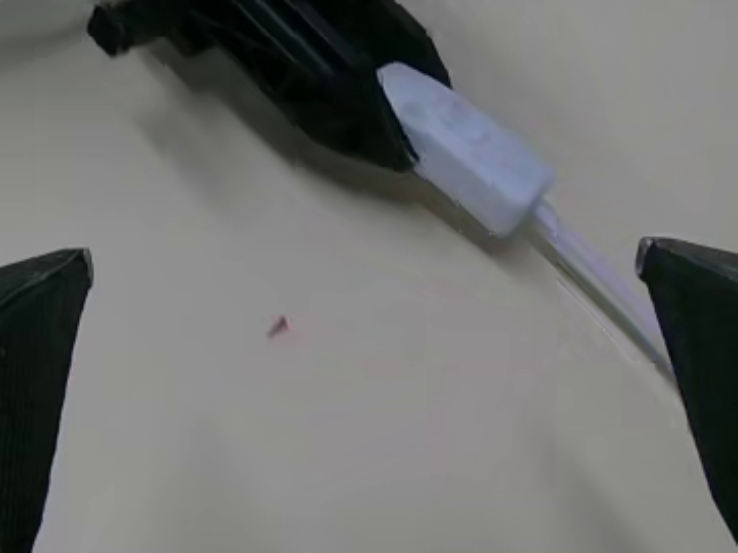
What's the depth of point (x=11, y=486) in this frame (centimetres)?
About 7.4cm.
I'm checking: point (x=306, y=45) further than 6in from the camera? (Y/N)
Y.
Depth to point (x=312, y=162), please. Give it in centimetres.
About 23.9cm.
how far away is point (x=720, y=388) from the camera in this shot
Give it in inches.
About 3.5in.
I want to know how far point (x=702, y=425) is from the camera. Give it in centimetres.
About 9.4cm.
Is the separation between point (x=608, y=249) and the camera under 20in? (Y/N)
Y.
